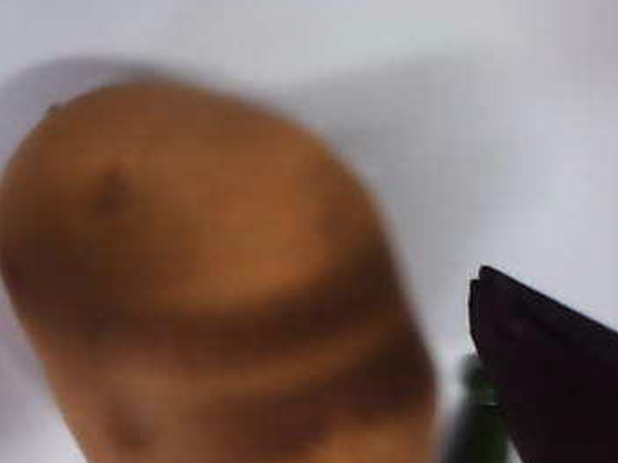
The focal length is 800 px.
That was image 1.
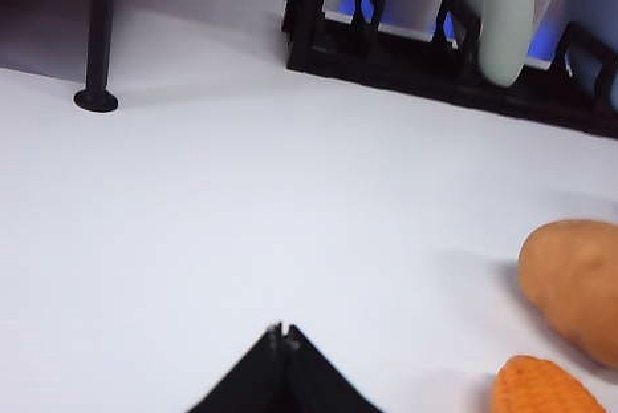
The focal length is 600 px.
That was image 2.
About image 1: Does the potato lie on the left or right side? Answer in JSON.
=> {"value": "left"}
